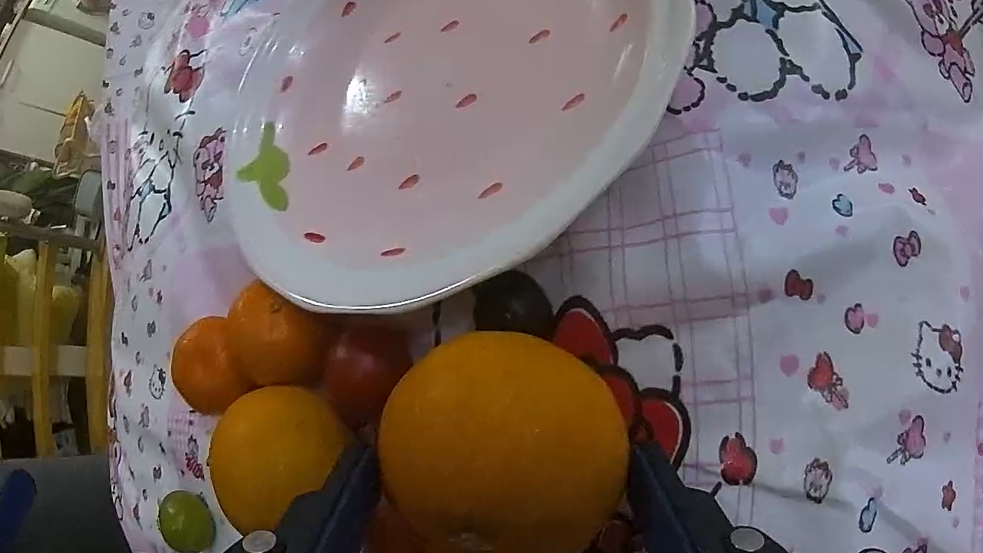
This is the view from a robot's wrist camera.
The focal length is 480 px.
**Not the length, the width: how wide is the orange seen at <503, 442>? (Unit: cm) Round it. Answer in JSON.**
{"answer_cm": 6}

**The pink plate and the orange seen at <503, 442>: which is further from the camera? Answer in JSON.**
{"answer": "pink plate"}

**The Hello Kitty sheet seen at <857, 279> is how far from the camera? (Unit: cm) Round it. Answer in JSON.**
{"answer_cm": 9}

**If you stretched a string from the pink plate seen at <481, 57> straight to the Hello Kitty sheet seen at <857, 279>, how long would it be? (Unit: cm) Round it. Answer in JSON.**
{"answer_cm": 15}

